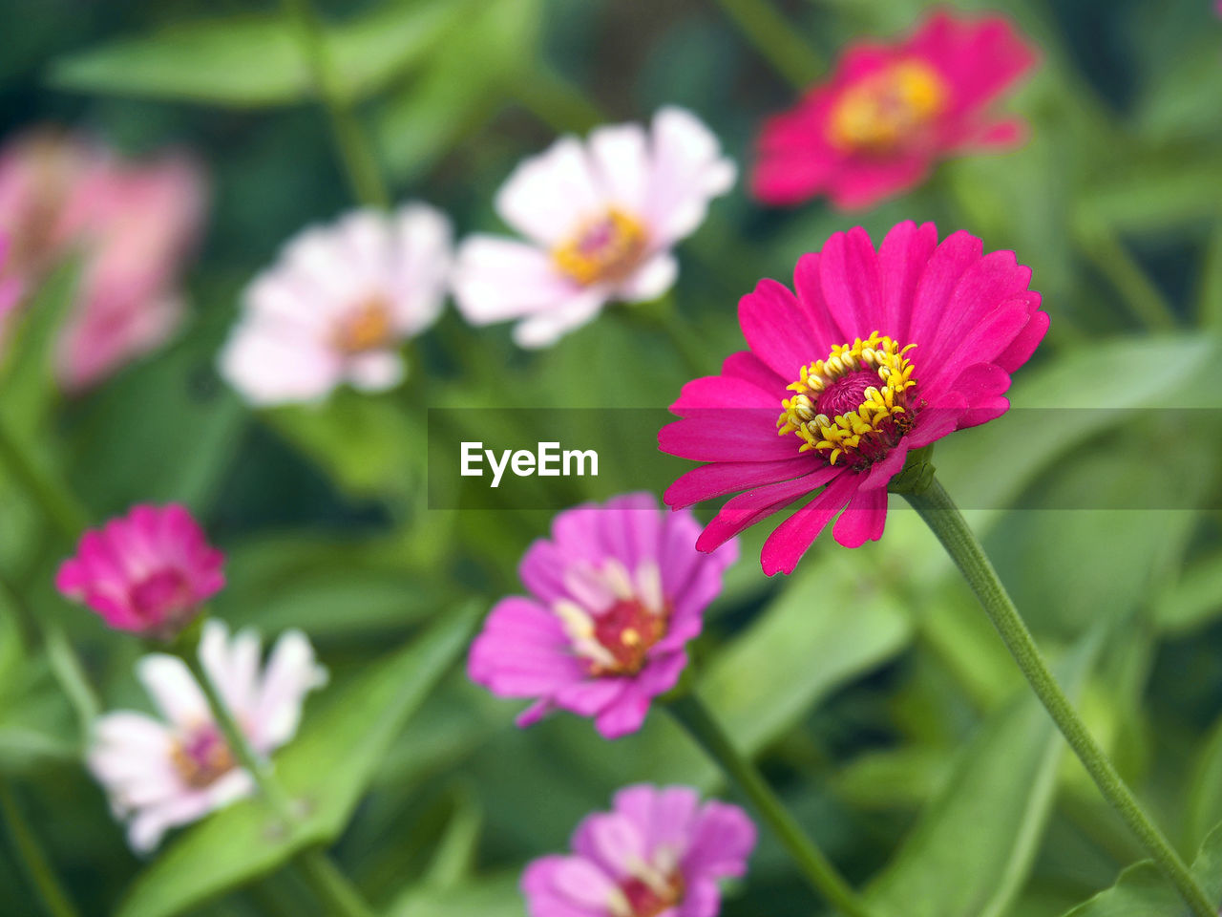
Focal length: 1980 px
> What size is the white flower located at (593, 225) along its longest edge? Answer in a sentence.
The maximum extent of the white flower located at (593, 225) is roughly 5.1 centimetres.
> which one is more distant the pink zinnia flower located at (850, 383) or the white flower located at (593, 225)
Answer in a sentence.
Looking at the pink zinnia flower located at (850, 383) and the white flower located at (593, 225), the one further back is the white flower.
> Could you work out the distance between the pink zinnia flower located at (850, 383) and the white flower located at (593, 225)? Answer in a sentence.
Going straight from the pink zinnia flower located at (850, 383) to the white flower located at (593, 225) covers 10.3 centimetres.
